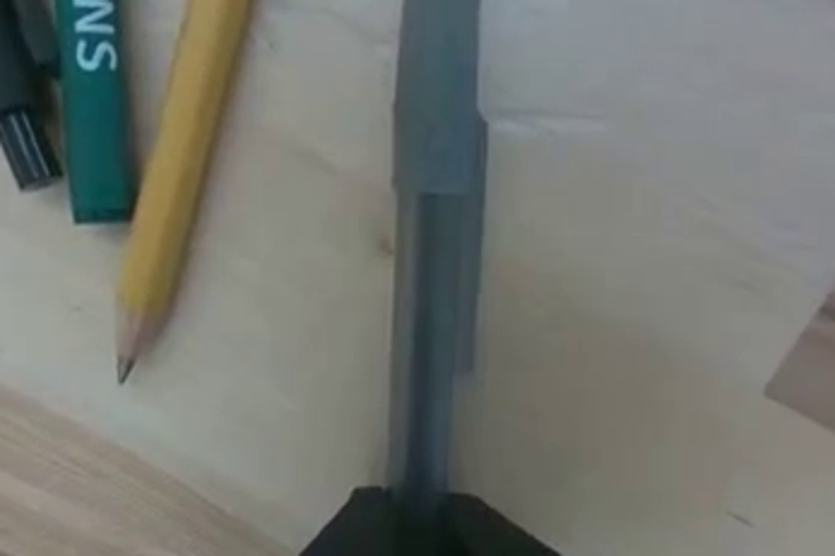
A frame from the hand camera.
[request] If the grey pen @ <434, 237> were nudged slightly to the left in the image, would the gap between it and the yellow pencil @ <181, 140> in the photo shrink?
[reply] yes
[request] Once the picture is given a quarter turn to the left, is the yellow pencil @ <181, 140> positioned lower or higher than the grey pen @ <434, 237>?
[reply] lower
